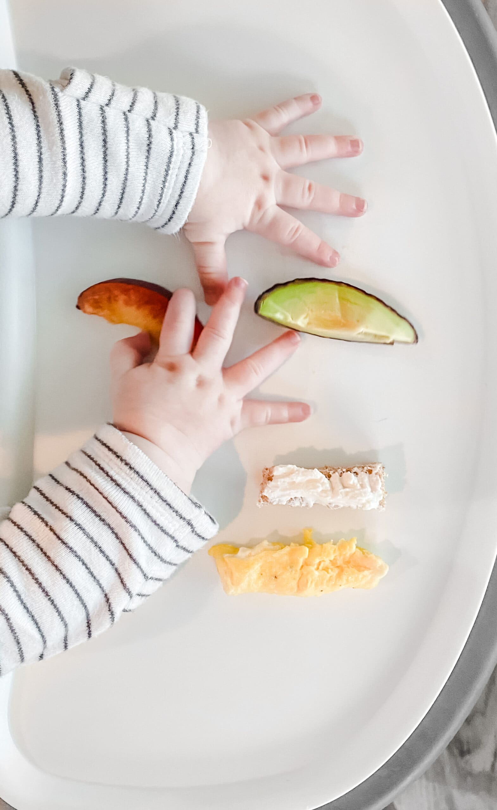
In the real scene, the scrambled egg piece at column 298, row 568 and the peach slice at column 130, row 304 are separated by 13.8 centimetres, point to point.
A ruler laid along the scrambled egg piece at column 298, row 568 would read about 7.4 centimetres.
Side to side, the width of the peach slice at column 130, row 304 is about 2.0 centimetres.
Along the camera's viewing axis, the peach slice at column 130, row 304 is 35.7 centimetres out.
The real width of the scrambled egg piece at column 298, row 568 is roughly 2.9 centimetres.
